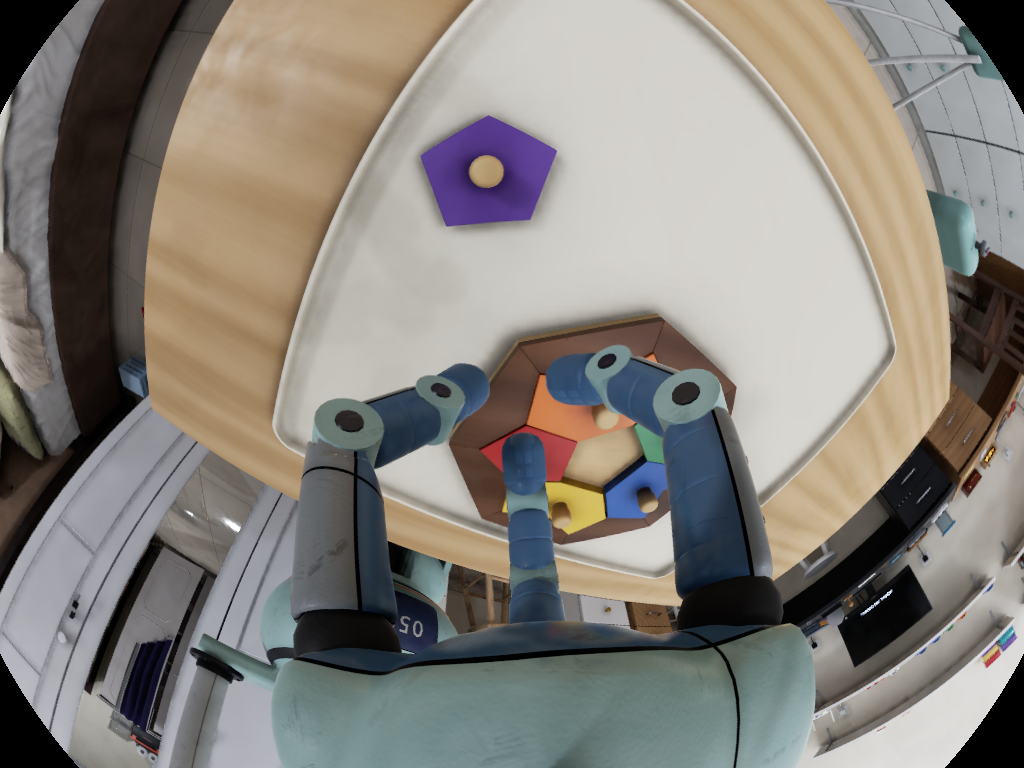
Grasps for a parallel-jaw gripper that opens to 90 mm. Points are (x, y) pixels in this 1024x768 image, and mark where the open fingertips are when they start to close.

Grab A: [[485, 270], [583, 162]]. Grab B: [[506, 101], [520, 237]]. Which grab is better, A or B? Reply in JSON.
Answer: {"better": "B", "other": "slips"}

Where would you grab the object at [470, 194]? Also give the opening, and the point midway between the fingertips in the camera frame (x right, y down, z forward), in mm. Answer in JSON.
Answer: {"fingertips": [[492, 105], [499, 235]], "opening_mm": 68, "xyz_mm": [-8, -104, 148]}

